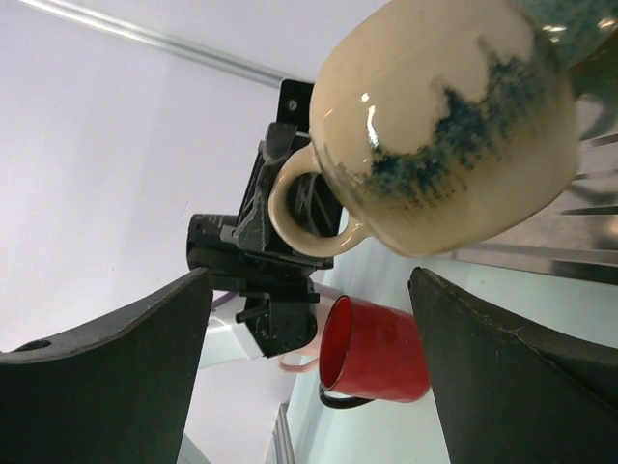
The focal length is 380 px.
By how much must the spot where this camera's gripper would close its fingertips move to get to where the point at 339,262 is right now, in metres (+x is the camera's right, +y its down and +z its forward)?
(0.053, 0.039, 0.603)

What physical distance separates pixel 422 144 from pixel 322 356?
0.998 feet

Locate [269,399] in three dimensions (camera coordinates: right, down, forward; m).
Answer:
(-0.105, 0.399, 0.909)

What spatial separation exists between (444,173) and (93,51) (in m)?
0.904

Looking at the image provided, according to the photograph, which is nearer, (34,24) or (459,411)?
(459,411)

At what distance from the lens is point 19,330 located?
0.804 m

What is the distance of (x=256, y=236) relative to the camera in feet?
0.748

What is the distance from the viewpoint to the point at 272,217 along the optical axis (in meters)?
0.186

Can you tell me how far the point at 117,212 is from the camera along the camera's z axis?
0.817 meters

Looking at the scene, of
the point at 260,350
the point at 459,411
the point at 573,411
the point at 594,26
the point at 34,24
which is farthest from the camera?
the point at 34,24

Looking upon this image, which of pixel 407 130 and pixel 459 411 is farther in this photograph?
pixel 407 130

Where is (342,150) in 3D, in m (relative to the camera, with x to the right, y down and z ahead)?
(0.011, -0.032, 0.143)

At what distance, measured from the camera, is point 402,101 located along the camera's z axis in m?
0.123

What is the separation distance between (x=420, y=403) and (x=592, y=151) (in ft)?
0.804

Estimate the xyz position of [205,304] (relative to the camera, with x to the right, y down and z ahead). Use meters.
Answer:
(-0.041, 0.026, 0.142)

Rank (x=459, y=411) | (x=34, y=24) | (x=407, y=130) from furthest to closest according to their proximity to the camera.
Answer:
(x=34, y=24), (x=407, y=130), (x=459, y=411)

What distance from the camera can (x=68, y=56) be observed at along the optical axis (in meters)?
0.776

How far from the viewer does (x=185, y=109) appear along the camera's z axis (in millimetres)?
822

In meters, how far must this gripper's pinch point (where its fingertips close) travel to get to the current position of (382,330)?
0.198

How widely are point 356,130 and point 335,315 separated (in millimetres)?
280

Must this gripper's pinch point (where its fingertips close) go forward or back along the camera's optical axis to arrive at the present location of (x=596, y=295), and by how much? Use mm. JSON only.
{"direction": "forward", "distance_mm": 55}

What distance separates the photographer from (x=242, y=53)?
787 mm

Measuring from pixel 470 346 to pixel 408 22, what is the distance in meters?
0.101

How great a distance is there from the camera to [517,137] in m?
0.123

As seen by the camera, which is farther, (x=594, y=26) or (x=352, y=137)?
(x=594, y=26)

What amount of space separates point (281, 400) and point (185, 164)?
23.55 inches

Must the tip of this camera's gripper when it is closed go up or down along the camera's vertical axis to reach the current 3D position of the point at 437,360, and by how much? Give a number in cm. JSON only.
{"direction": "down", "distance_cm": 2.3}
